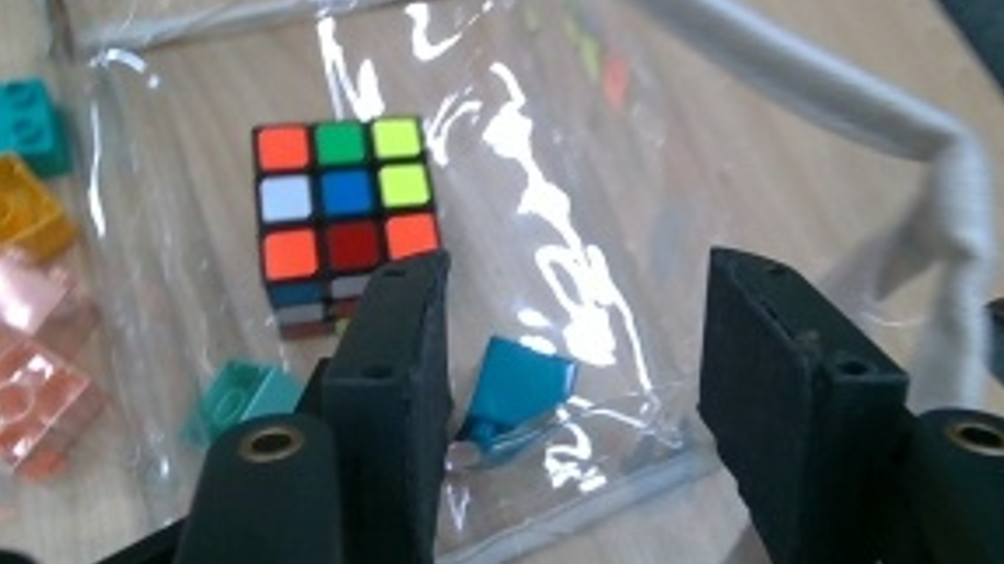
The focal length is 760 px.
To place the blue brick at (519, 394) at the cube at (351, 218), would a person move it down or up in the picture?
up
Is the blue brick at (519, 394) thinner than 50 mm in width? Reply YES or NO.
YES
Which direction, right or left, would a robot push the blue brick at (519, 394) to get it to the cube at (351, 218)?
left
